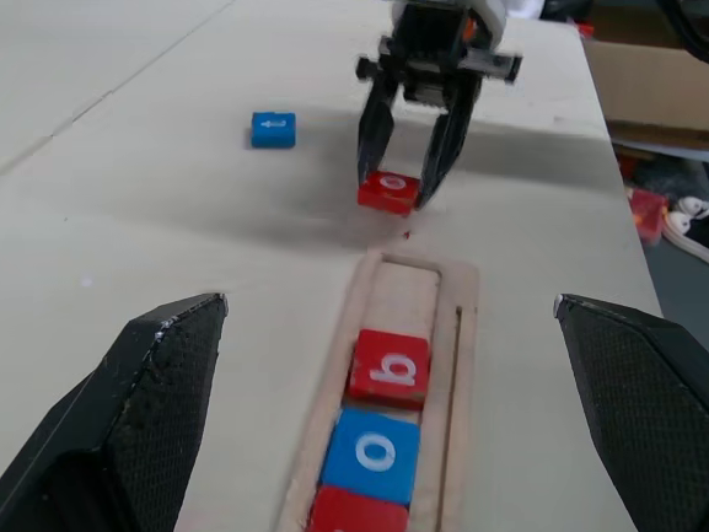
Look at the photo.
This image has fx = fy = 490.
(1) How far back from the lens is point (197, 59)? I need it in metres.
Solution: Around 0.395 m
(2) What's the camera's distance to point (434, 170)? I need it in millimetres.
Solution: Around 245 mm
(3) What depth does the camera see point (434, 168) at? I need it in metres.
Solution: Around 0.245 m
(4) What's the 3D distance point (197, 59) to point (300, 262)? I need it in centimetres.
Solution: Around 25.3 cm
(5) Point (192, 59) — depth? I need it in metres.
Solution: Around 0.394 m
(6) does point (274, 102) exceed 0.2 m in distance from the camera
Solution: Yes
